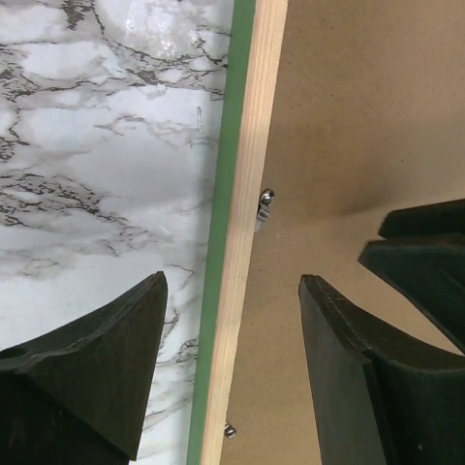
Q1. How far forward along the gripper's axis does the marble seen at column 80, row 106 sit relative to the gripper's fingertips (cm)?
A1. For the fingertips to be even with the marble seen at column 80, row 106, the arm must advance 5.2 cm.

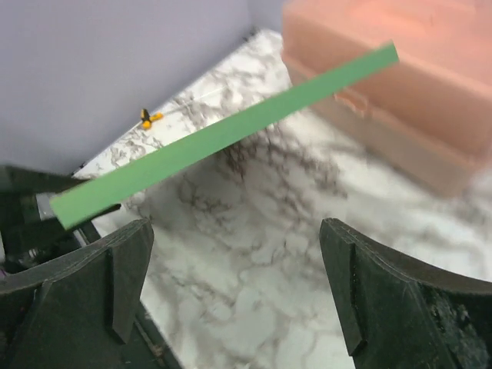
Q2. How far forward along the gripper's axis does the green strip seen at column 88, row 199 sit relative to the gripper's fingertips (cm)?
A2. For the fingertips to be even with the green strip seen at column 88, row 199, the arm must advance 3.6 cm.

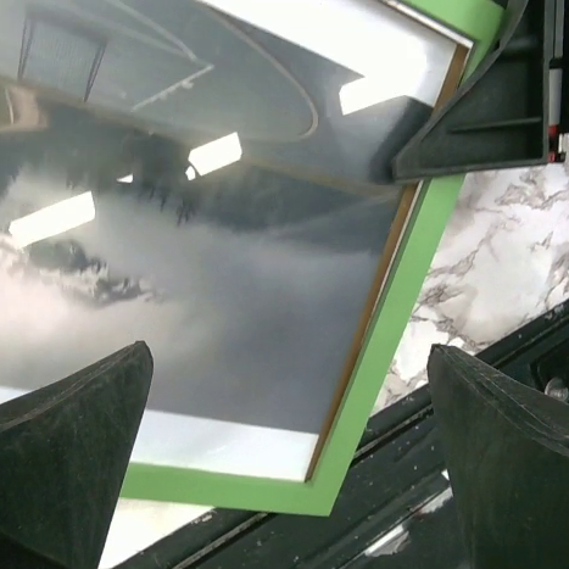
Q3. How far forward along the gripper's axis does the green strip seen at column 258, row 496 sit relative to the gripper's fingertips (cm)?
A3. For the fingertips to be even with the green strip seen at column 258, row 496, the arm must advance 2.0 cm.

